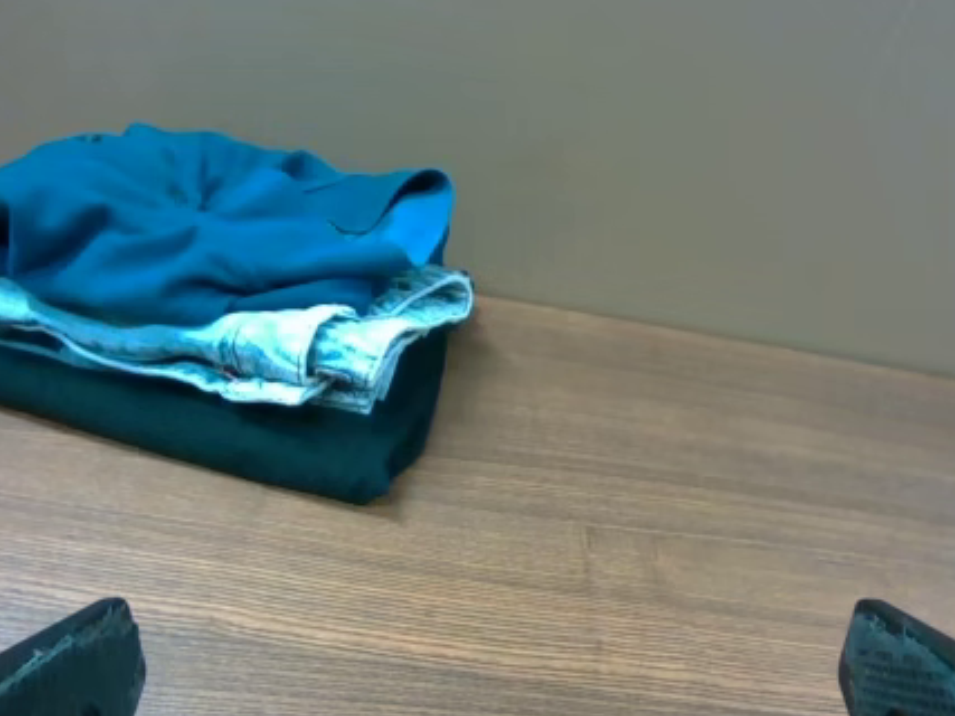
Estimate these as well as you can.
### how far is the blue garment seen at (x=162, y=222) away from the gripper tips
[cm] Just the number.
36.6

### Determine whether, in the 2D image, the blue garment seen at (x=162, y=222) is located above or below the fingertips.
above

